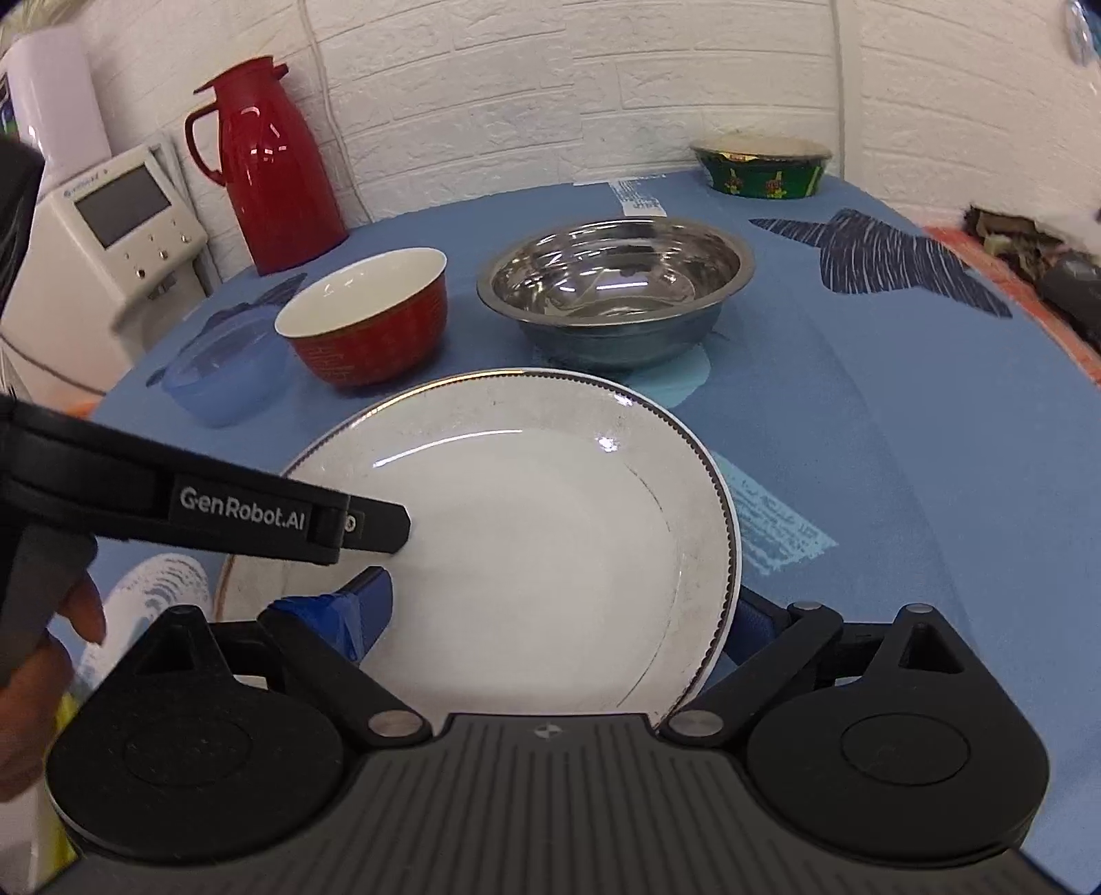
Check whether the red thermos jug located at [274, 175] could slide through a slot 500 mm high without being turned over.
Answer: Yes.
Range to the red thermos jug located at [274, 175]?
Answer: 506 mm, roughly.
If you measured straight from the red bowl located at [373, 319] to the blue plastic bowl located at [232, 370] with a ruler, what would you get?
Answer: approx 106 mm
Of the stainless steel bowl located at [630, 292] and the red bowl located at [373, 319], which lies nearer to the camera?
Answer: It looks like the red bowl is nearer.
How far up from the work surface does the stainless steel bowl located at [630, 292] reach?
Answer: Its top is 46 mm up.
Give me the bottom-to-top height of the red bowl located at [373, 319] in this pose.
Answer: I'd say 55 mm.
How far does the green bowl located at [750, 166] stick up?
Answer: Its top is 51 mm up.
